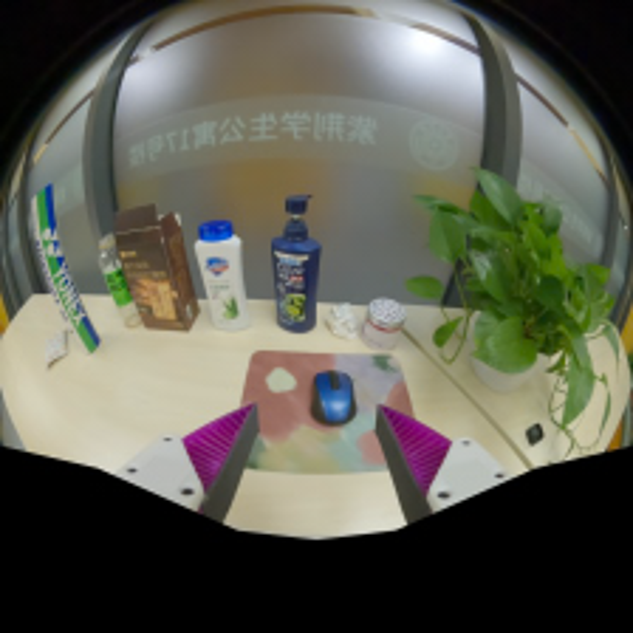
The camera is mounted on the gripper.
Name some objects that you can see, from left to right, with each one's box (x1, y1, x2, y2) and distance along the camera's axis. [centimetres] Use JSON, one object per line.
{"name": "green clear plastic bottle", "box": [99, 235, 141, 328], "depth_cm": 34.6}
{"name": "brown box", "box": [113, 203, 201, 331], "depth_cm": 32.1}
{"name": "white bottle with blue cap", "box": [195, 220, 249, 331], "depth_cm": 35.1}
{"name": "colorful mouse pad", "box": [243, 350, 413, 475], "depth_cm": 29.9}
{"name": "dark blue pump bottle", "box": [271, 195, 322, 333], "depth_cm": 36.1}
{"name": "blue computer mouse", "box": [311, 370, 356, 424], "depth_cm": 31.0}
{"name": "crumpled white paper", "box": [325, 302, 356, 339], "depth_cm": 45.2}
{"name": "small round jar", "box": [362, 297, 407, 350], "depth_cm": 40.1}

